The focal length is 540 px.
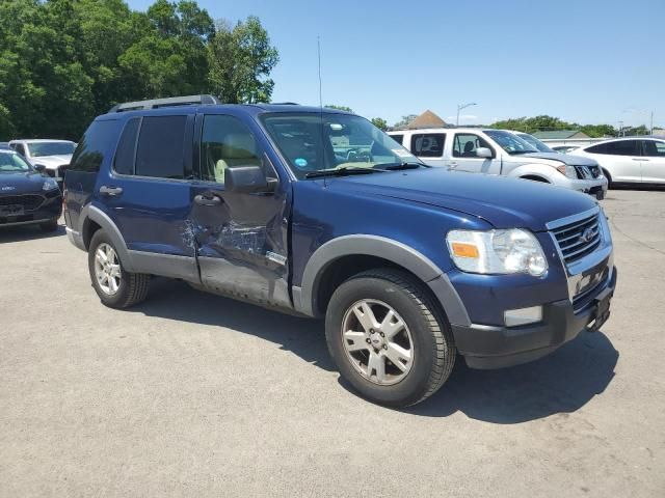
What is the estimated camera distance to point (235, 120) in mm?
4035

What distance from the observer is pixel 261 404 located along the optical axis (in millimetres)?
3338

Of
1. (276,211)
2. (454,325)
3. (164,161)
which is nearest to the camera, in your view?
(454,325)

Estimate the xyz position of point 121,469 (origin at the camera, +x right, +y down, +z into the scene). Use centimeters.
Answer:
(-106, 111, 271)

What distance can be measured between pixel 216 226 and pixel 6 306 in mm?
2859

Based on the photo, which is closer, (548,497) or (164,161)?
(548,497)

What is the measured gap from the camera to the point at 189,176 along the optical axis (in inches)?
168

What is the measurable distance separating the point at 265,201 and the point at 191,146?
101cm

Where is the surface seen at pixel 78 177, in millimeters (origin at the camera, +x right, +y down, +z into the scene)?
(-2536, -711, 5379)

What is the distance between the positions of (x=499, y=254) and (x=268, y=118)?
2042mm

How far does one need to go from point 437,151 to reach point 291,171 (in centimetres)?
743

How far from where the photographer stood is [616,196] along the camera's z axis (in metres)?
14.5

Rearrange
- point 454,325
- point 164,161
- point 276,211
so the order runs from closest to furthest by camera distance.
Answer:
point 454,325 < point 276,211 < point 164,161

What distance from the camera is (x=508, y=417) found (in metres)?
3.13

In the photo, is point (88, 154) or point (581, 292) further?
point (88, 154)

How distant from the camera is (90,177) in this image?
17.0ft

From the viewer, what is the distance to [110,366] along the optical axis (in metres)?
3.93

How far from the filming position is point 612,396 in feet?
10.9

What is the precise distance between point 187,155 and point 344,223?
172 cm

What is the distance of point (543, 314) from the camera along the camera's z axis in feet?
9.34

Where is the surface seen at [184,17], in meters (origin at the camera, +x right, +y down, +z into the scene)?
(-14.20, -22.28, 51.69)

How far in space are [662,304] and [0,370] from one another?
220 inches

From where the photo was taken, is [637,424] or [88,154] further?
[88,154]
